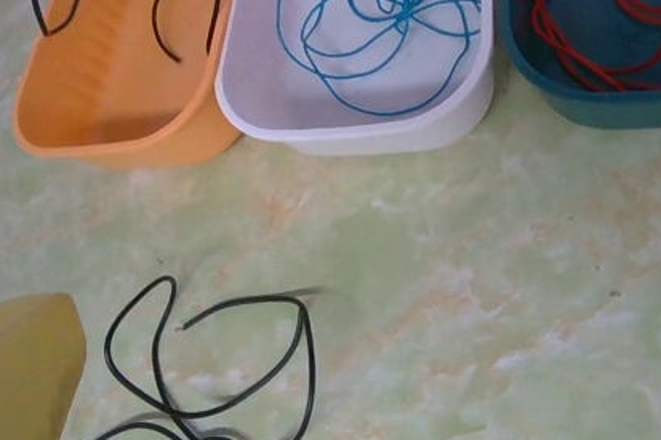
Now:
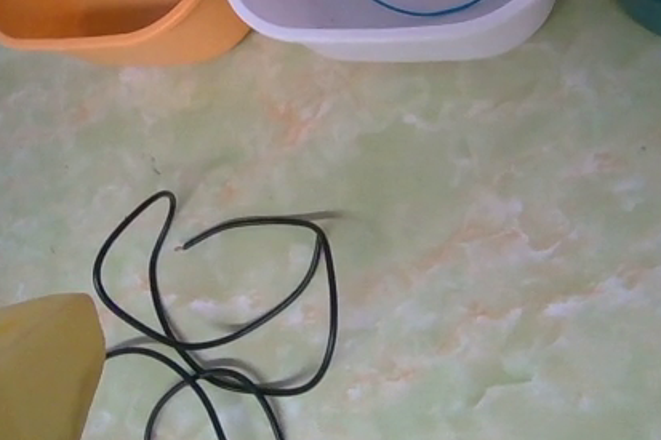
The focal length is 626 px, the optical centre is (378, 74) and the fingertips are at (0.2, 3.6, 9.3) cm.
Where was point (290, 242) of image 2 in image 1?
[276, 317]
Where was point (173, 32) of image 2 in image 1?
[175, 137]
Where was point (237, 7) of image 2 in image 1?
[229, 114]
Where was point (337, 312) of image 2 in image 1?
[315, 377]
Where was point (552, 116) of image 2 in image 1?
[495, 194]
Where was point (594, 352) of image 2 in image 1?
[538, 399]
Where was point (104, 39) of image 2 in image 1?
[118, 145]
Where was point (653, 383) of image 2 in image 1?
[590, 423]
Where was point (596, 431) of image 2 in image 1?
out of view
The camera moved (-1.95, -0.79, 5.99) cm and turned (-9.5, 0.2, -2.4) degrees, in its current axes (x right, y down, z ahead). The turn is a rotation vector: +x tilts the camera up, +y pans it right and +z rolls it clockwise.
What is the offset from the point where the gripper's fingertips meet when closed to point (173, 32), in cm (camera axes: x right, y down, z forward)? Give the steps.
Match in image 1: (175, 137)
Lens distortion: small
Corrected for the turn = (175, 137) rotated by (9.5, -0.2, 2.4) degrees = (173, 24)
Shift in y = 24 - 32 = -8 px, too small to triangulate
Depth by eye ~ 30.2 cm
Right of the camera = (x - centre x) * depth / focal length = (173 - 378) * 30.2 / 626 = -9.9 cm
Down from the camera = (y - centre y) * depth / focal length = (32 - 74) * 30.2 / 626 = -2.0 cm
Offset = (right, down, depth) - fingertips = (-9.9, -2.0, 30.2) - (0.2, 3.6, 9.3) = (-10.1, -5.6, 20.9) cm
Would the fingertips close on that exact spot? no
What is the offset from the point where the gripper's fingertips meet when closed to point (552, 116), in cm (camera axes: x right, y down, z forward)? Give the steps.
Match in image 1: (495, 194)
Lens distortion: small
Corrected for the turn = (495, 194) rotated by (9.5, -0.2, 2.4) degrees = (488, 93)
Shift in x = 488 - 552 = -64 px
Pixels from centre = 488 - 378 = 110 px
Depth = (focal length * move right - pixels from centre * move ahead) / shift = (626 * (-1.95) - 110 * 5.99) / (-64) = (-1220.7 - 658.9) / (-64) = -1879.6 / (-64) = 29.4 cm
Right of the camera = (x - centre x) * depth / focal length = (552 - 378) * 29.4 / 626 = 8.2 cm
Down from the camera = (y - centre y) * depth / focal length = (116 - 74) * 29.4 / 626 = 2.0 cm
Offset = (right, down, depth) - fingertips = (8.2, 2.0, 29.4) - (0.2, 3.6, 9.3) = (8.0, -1.6, 20.1) cm
Would the fingertips close on that exact spot? no
